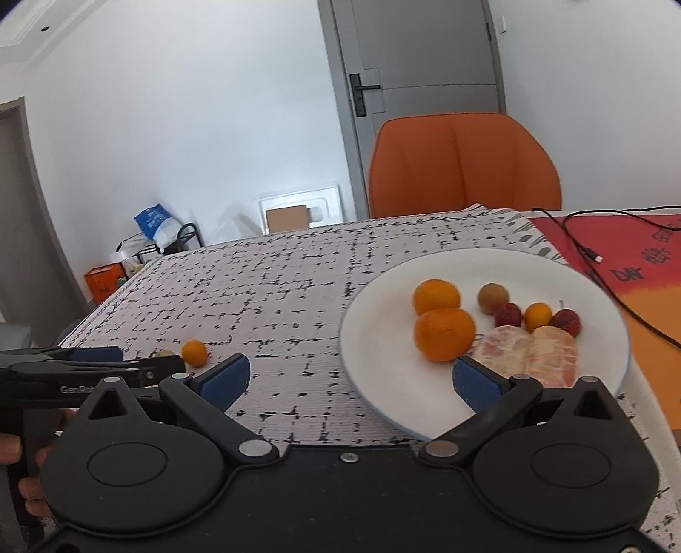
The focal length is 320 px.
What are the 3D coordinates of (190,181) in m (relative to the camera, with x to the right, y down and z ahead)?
(-0.974, -0.612, 1.702)

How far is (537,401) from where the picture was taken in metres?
0.073

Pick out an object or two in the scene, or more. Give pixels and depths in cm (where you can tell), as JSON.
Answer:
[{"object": "white plate", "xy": [379, 340], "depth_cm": 22.7}, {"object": "red-orange mat", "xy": [639, 264]}, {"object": "brown fruit", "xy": [493, 297], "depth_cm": 23.8}, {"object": "black cable", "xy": [589, 254]}, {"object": "small orange", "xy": [195, 352], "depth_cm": 25.2}]

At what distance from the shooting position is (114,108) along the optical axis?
143.1 centimetres

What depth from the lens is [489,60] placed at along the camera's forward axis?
1235mm

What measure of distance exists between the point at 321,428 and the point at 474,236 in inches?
11.93

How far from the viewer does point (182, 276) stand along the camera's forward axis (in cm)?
44.5

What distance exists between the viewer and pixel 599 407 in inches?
2.43

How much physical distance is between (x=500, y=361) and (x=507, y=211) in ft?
1.156

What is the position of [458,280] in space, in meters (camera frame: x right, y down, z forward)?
(0.097, 0.000, 0.272)

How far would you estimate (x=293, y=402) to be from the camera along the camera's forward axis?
0.211 m

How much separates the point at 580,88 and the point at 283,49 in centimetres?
138.6

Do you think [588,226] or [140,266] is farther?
[140,266]

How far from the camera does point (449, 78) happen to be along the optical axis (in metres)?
1.321

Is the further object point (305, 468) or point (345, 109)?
point (345, 109)

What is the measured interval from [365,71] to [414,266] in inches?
58.65

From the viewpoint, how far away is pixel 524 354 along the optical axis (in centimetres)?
18.3

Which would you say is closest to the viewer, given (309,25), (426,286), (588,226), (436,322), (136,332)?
(436,322)
